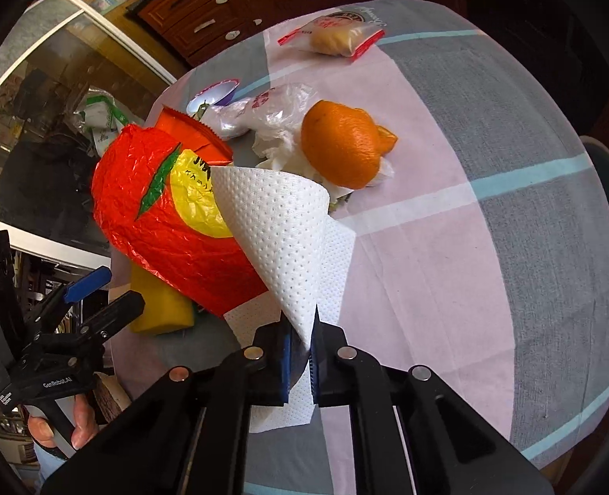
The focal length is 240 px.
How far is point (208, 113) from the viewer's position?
190 millimetres

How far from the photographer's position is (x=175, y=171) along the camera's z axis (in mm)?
133

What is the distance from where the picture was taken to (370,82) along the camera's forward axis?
17.6 cm

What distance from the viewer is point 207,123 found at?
0.189m

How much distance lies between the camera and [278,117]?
169mm

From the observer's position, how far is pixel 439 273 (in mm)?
127

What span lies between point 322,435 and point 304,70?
0.328 meters

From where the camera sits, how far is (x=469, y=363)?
0.105 metres

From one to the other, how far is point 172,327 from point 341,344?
13.5 centimetres

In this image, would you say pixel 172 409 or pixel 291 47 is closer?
pixel 172 409

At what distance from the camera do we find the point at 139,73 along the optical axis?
2.078 ft

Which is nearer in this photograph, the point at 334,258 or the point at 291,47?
the point at 334,258

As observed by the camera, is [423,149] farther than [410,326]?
Yes

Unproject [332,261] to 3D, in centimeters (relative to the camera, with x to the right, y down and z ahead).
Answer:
(1.6, 0.8, 13.7)

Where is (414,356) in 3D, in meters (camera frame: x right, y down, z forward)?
(0.065, 0.063, 0.120)

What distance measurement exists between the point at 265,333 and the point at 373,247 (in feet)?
0.287

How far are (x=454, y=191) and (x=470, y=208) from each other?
15mm

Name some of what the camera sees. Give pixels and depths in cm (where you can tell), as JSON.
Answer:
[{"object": "white paper towel", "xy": [286, 229], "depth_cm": 8.7}, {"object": "clear plastic wrapper", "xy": [262, 109]}, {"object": "crumpled red plastic bag", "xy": [165, 213], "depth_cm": 13.0}, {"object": "orange snack bag", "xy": [193, 132], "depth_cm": 14.4}, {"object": "checked tablecloth", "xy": [477, 249], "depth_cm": 12.0}, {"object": "yellow sponge", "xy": [161, 308], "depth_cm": 14.7}]
